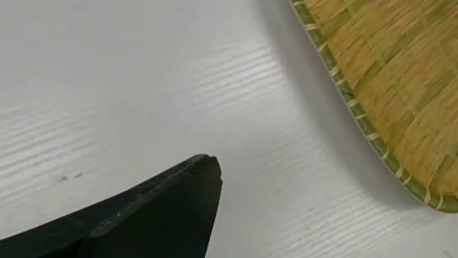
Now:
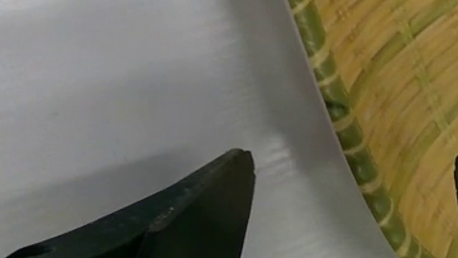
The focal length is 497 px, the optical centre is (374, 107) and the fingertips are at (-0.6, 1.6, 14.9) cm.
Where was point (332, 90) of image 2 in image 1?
[343, 86]
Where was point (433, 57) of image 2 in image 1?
[401, 74]
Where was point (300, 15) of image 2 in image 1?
[322, 51]
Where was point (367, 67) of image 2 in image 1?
[361, 79]
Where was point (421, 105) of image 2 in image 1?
[399, 101]
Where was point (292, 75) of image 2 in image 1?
[324, 91]
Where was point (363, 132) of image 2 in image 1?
[365, 109]
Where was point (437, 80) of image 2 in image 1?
[406, 87]
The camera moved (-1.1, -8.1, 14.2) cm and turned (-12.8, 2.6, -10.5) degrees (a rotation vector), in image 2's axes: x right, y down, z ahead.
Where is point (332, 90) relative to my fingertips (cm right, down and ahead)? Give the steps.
Match in image 1: (343, 86)
Lens distortion: small
Corrected for the turn = (343, 86) rotated by (12.8, -2.6, 10.5) degrees = (334, -36)
Disparity in y = -36 - 90 = -126 px
Pixels from centre = -36 - 107 = -143 px
Depth = (focal length × move down - pixels from centre × move ahead) / disparity = (497 × (-8.1) - (-143) × 14.2) / (-126) = (-4025.7 - (-2030.6)) / (-126) = -1995.1 / (-126) = 15.8 cm
Right of the camera = (x - centre x) × depth / focal length = (332 - 374) × 15.8 / 497 = -1.3 cm
Down from the camera = (y - centre y) × depth / focal length = (90 - 107) × 15.8 / 497 = -0.5 cm
From the fingertips = (right, down, depth) - fingertips = (-1.3, -0.5, 15.8) - (-0.6, 1.6, 14.9) = (-0.7, -2.1, 0.9) cm
Would closing now pinch that exact spot? no
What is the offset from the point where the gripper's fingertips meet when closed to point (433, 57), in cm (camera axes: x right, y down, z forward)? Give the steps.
Match in image 1: (401, 74)
Lens distortion: small
Corrected for the turn = (401, 74) rotated by (12.8, -2.6, 10.5) degrees = (395, -37)
Disparity in y = -37 - 57 = -94 px
Pixels from centre = -37 - 107 = -144 px
Depth = (focal length × move down - pixels from centre × move ahead) / disparity = (497 × (-8.1) - (-144) × 14.2) / (-94) = (-4025.7 - (-2044.8)) / (-94) = -1980.9 / (-94) = 21.1 cm
Right of the camera = (x - centre x) × depth / focal length = (433 - 374) × 21.1 / 497 = 2.5 cm
Down from the camera = (y - centre y) × depth / focal length = (57 - 107) × 21.1 / 497 = -2.1 cm
From the fingertips = (right, down, depth) - fingertips = (2.5, -2.1, 21.1) - (-0.6, 1.6, 14.9) = (3.1, -3.7, 6.2) cm
Would closing now pinch that exact spot? no
